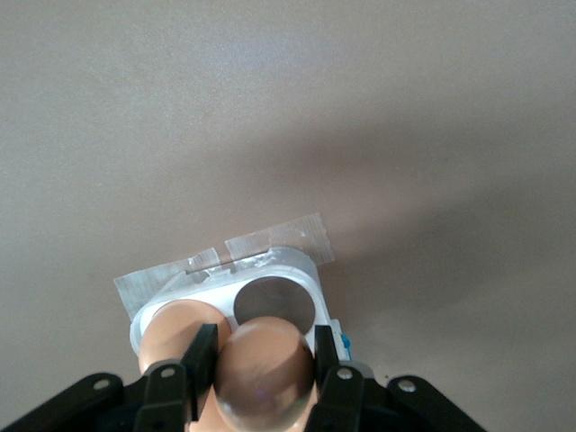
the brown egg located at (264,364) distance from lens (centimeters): 13.6
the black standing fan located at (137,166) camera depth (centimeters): no black standing fan in view
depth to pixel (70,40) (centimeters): 17.3
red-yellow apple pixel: not in view
